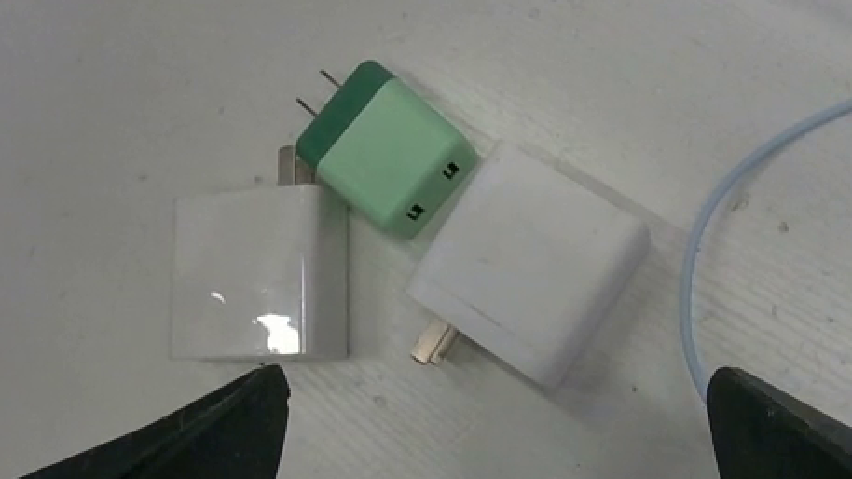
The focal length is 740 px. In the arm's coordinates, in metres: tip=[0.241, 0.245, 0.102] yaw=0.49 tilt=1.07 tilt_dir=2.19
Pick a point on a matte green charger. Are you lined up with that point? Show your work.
Matte green charger: pixel (379, 142)
Going straight down, the gripper lands at: (564, 403)
Error right in the image ≈ -0.054 m
Error up in the image ≈ 0.082 m
Image right, in the arm's axes = (cos(yaw), sin(yaw)) = (cos(0.49), sin(0.49)) = (0.882, 0.471)
Image up, in the arm's axes = (-sin(yaw), cos(yaw)) = (-0.471, 0.882)
Move = error right × image right + error up × image up = -0.054 × (0.882, 0.471) + 0.082 × (-0.471, 0.882) = (-0.086, 0.047) m
New position = tip + move = (0.241, 0.245) + (-0.086, 0.047) = (0.155, 0.292) m
Distance to move = √((-0.086)² + 0.047²) = 0.098 m
Lined up (within 0.02 m)? 0.098 ≥ 0.02, so no
